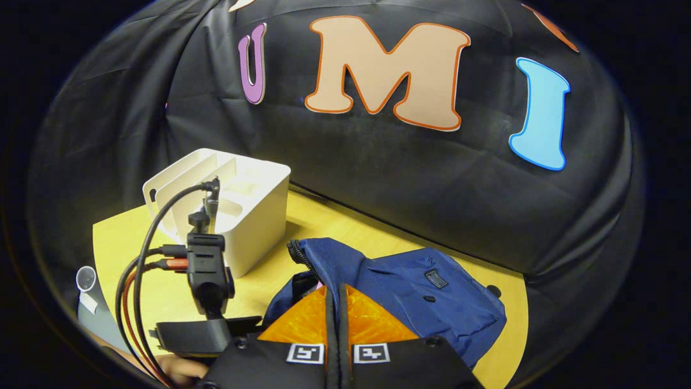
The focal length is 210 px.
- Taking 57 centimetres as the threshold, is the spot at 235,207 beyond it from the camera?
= no
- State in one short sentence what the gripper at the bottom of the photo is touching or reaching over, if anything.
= The gripper's closed orange fingers are over the dark blue fabric bag, though it's unclear whether they touch it.
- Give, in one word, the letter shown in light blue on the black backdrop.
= I
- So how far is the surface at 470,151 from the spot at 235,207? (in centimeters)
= 51.7
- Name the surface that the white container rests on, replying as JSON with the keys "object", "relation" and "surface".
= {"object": "white container", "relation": "on", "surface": "yellow table"}
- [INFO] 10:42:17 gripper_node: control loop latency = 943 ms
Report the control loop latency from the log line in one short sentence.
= The control loop latency is 943 ms.
